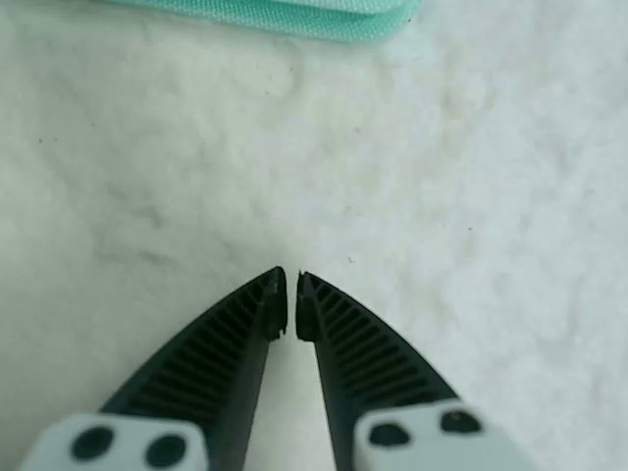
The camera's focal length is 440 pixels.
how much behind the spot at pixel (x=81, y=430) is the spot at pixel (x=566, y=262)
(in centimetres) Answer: 10.3 cm
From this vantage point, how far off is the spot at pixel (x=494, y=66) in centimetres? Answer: 17.2 cm
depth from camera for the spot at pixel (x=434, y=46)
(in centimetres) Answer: 17.5 cm
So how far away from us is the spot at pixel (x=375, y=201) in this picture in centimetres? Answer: 16.6 cm
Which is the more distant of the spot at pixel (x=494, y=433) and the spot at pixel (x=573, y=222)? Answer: the spot at pixel (x=573, y=222)
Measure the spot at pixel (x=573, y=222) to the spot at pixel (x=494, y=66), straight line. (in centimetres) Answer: 6.8 cm
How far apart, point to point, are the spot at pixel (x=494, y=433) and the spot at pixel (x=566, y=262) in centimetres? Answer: 12.6 cm
